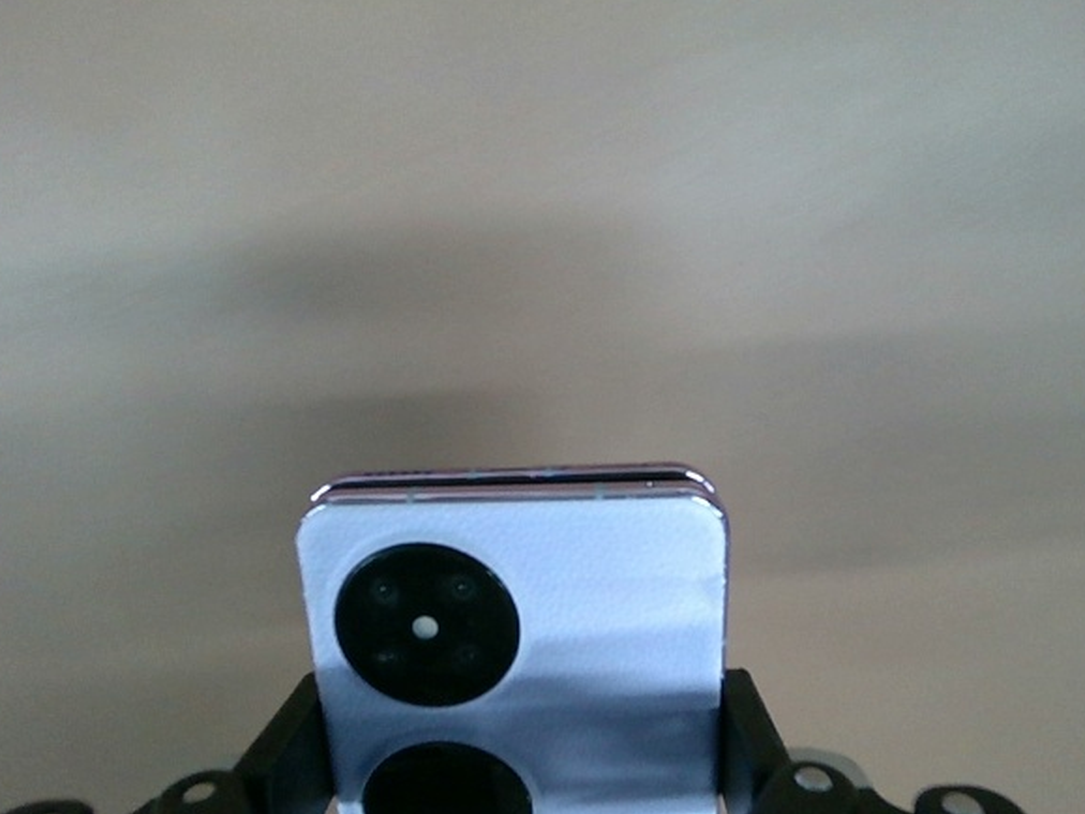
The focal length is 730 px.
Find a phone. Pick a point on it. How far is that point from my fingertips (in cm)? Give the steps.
Where the fingertips would meet: pixel (528, 691), depth ≈ 16.4 cm
Phone: pixel (520, 625), depth ≈ 12.8 cm
Ahead = object depth − fingertip depth = 12.8 − 16.4 = -3.6 cm
Right of the fingertips ≈ 0.1 cm
Down from the fingertips ≈ -2.5 cm
Total distance = √(ahead² + right² + down²) = √((-3.6)² + 0.1² + (-2.5)²) = 4.4 cm
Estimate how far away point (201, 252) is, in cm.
25.3
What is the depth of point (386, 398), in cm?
26.6
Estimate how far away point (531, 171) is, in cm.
24.6
